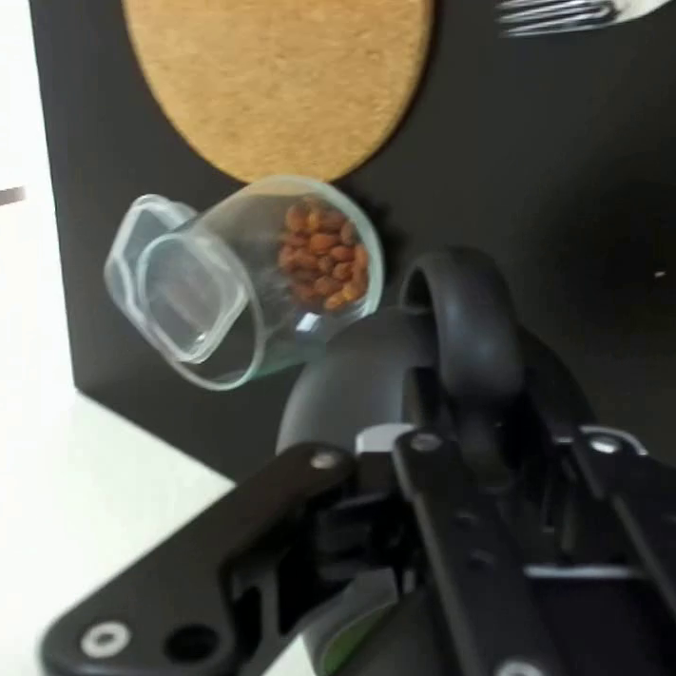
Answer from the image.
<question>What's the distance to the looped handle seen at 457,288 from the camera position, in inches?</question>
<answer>6.2</answer>
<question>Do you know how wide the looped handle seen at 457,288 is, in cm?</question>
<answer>1.9</answer>
